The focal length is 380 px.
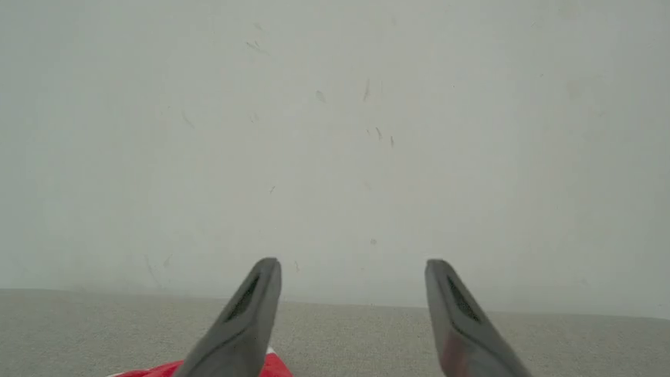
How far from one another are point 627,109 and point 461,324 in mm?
532

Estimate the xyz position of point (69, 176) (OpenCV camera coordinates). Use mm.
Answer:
(-434, -19, 635)

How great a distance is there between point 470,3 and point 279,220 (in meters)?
0.39

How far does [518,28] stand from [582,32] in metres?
0.08

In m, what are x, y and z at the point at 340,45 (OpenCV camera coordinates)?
(0.006, -0.185, 0.513)

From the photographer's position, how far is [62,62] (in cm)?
58.2

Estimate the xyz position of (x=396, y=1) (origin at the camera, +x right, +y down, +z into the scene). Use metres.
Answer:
(0.076, -0.231, 0.488)

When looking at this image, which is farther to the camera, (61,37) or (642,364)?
(61,37)

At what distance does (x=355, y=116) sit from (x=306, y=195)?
0.14m

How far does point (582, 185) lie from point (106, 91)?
69.2cm

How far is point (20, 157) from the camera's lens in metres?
0.64

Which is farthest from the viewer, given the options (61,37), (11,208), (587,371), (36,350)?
(11,208)

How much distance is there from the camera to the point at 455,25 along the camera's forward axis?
48.2 centimetres

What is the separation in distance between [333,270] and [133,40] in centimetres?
44.0

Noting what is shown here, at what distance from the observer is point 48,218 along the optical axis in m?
0.67

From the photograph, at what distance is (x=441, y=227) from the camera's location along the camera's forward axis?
551mm

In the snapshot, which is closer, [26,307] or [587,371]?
[587,371]

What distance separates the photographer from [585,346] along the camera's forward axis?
361 millimetres

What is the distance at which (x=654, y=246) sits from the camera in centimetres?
49.6

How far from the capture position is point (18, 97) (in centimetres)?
60.9

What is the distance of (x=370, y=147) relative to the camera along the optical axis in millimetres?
539

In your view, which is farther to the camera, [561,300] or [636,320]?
[561,300]

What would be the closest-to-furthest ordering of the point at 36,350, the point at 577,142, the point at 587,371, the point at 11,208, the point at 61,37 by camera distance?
the point at 587,371 → the point at 36,350 → the point at 577,142 → the point at 61,37 → the point at 11,208
